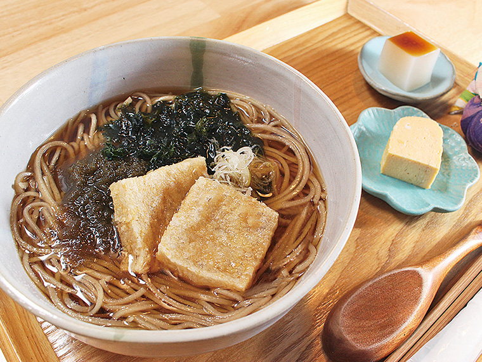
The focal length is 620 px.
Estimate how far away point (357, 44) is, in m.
0.480
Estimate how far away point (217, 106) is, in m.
0.391
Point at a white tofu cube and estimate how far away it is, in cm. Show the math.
Location: (408, 61)
Edge pixels: (378, 60), (436, 61)
Apparent size = √((436 − 378)² + (61 − 60)²) = 58 px
True size ≈ 4.1 cm
Depth = focal length × true size ÷ apparent size = 620 × 4.1 ÷ 58 = 43.8 cm
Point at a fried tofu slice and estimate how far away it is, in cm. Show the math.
Location: (217, 237)
Edge pixels: (162, 265), (273, 210)
Apparent size = √((273 − 162)² + (265 − 210)²) = 124 px
True size ≈ 6.5 cm
Depth = focal length × true size ÷ apparent size = 620 × 6.5 ÷ 124 = 32.5 cm
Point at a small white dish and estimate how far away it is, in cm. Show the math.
Location: (395, 92)
Edge pixels: (358, 63), (451, 88)
Apparent size = √((451 − 358)² + (88 − 63)²) = 96 px
True size ≈ 7.0 cm
Depth = focal length × true size ÷ apparent size = 620 × 7.0 ÷ 96 = 45.2 cm
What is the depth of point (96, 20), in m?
0.484
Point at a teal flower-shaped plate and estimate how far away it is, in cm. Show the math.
Location: (402, 190)
Edge pixels: (350, 128), (464, 195)
Apparent size = √((464 − 350)² + (195 − 128)²) = 132 px
True size ≈ 8.6 cm
Depth = focal length × true size ÷ apparent size = 620 × 8.6 ÷ 132 = 40.4 cm
